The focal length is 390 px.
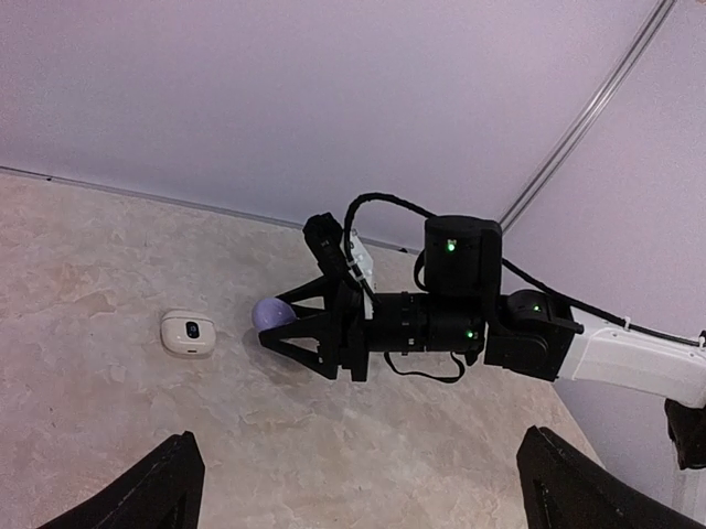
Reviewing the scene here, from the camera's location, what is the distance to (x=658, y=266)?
0.62 m

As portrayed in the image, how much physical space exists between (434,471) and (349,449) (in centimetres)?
11.0

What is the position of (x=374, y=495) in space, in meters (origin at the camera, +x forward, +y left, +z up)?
(0.329, -0.019, -0.220)

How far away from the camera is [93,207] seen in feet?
1.31

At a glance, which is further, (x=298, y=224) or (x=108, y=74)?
(x=298, y=224)

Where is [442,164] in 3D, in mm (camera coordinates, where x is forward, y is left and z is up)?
(710, -168, 191)

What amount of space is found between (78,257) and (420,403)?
17.19 inches

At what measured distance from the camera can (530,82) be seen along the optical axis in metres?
0.64

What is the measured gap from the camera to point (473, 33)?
52.4cm

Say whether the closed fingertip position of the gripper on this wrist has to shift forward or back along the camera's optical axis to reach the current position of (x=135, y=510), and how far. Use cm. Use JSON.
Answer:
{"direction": "back", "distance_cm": 3.7}

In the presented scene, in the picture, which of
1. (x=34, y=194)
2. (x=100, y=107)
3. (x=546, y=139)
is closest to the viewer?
(x=34, y=194)

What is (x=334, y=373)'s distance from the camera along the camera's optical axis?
0.35 meters

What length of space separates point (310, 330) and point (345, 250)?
0.08 meters

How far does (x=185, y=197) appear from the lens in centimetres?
54.0

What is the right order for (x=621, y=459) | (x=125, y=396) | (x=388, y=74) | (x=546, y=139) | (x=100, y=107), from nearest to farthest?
(x=125, y=396) < (x=100, y=107) < (x=388, y=74) < (x=621, y=459) < (x=546, y=139)

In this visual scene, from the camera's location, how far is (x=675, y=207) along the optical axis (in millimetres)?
601

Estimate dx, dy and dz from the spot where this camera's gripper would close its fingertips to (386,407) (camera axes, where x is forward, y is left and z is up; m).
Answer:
(0.339, -0.036, -0.114)

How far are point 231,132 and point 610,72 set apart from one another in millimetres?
831

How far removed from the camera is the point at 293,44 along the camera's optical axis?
446 mm

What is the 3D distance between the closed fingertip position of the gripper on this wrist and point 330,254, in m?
0.23

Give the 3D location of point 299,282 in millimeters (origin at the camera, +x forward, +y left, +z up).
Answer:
(523, 74, -23)

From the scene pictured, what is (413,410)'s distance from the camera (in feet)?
1.48

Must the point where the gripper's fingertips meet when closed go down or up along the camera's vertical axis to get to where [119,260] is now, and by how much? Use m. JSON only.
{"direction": "up", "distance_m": 0.056}

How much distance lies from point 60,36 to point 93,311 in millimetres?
322

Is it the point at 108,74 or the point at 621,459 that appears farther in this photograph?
the point at 621,459

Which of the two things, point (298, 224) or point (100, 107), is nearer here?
point (100, 107)

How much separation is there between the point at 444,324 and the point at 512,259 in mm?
650
